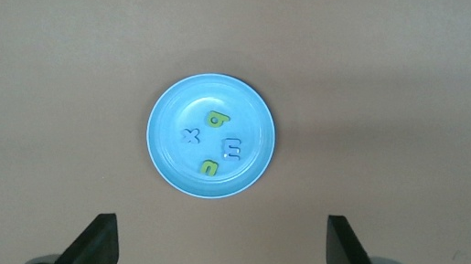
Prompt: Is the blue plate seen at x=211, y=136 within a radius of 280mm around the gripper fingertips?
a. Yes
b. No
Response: b.

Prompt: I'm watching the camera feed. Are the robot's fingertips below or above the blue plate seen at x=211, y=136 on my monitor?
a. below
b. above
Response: a.

